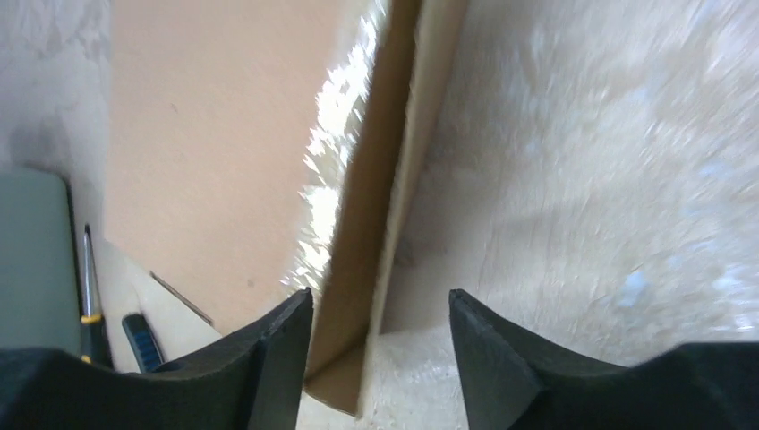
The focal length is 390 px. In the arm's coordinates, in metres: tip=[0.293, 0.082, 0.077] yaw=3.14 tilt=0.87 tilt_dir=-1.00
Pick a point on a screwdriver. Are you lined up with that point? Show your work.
Screwdriver: at (96, 349)
Going straight down, the gripper lands at: (445, 261)
Error right in the picture ≈ -0.400 m
Error up in the picture ≈ -0.143 m
Picture right, in the arm's axes = (cos(yaw), sin(yaw)) = (cos(3.14), sin(3.14)) = (-1.000, 0.002)
Picture up, in the arm's axes = (-sin(yaw), cos(yaw)) = (-0.002, -1.000)
Move = error right * picture right + error up * picture up = -0.400 * (-1.000, 0.002) + (-0.143) * (-0.002, -1.000) = (0.400, 0.142) m
Target = tip + move = (0.293, 0.082) + (0.400, 0.142) = (0.693, 0.224) m
Length of the move = sqrt(0.400^2 + 0.142^2) = 0.424 m
Lined up (within 0.02 m)? 0.424 >= 0.02, so no
